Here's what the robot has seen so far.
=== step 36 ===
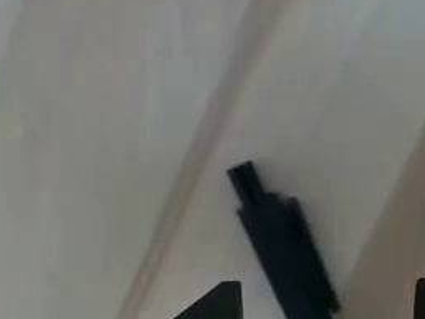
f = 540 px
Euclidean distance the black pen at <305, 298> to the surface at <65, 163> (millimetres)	65
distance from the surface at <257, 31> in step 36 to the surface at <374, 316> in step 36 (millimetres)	73
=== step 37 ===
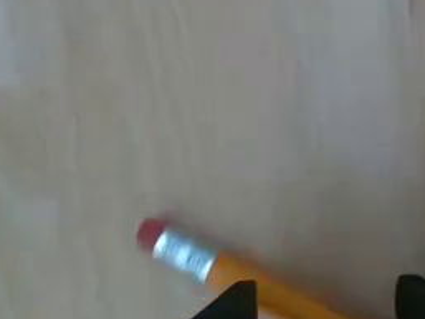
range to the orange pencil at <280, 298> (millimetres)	87
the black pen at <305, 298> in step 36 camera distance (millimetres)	125
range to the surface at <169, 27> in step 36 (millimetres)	123
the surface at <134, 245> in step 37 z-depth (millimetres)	99
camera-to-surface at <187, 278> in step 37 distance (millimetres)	95
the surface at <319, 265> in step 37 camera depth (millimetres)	83
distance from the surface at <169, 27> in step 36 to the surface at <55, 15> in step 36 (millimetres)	26
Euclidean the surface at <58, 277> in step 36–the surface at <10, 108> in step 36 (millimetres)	42
